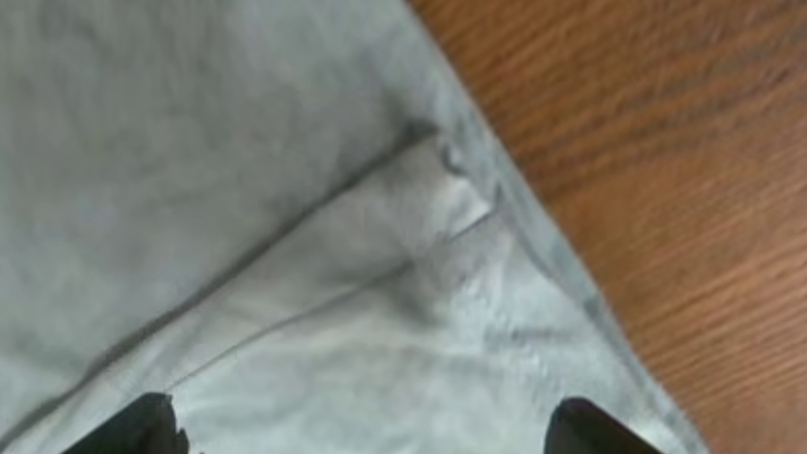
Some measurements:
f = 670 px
Q1. How deep is the cloth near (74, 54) relative to the fingertips, in the gripper's pointing direction?
a. 11 centimeters
b. 22 centimeters
A1. a

Q2. Tell me the up/down offset of the cloth relative to the end effector's line of sight in the wrist image.
a. down: 3 centimeters
b. up: 3 centimeters
A2. b

Q3. is the cloth on the gripper's right side
a. No
b. Yes
A3. a

